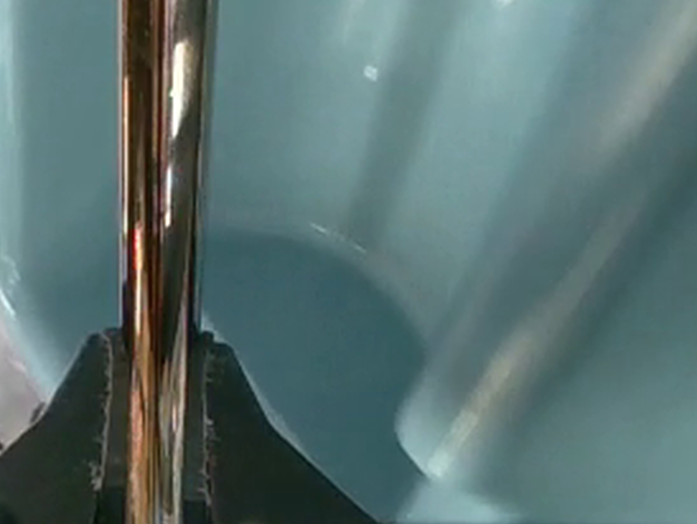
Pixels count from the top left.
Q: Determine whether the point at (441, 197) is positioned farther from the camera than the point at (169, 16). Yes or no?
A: Yes
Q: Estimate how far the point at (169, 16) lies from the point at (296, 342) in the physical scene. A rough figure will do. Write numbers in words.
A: Seventeen centimetres
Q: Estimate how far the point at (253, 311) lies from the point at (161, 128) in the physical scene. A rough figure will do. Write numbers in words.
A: Sixteen centimetres
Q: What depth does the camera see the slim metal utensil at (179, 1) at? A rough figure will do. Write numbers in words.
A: Ten centimetres
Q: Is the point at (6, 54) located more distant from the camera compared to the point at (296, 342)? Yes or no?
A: No
